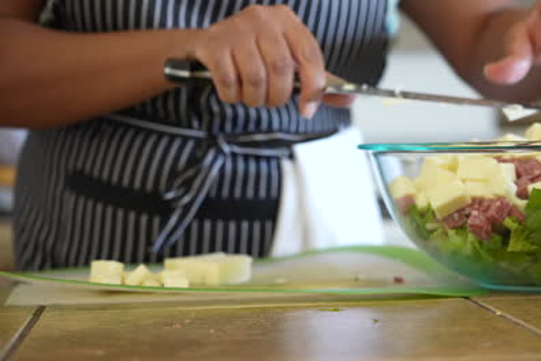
| depth diff the knife at (349, 88) - the spot at (519, 253) | 0.12 meters |
| camera-to-knife handle distance | 0.89 meters |
| camera range to the spot at (7, 107) | 1.04 meters |
| Euclidean the knife handle at (204, 74)–the knife at (349, 88) | 0.11 meters |
| the spot at (212, 148) camera distance | 1.07 meters |
| true distance the spot at (212, 148) to the spot at (7, 107) | 0.18 meters |
| estimated depth of the spot at (6, 115) | 1.05 meters |
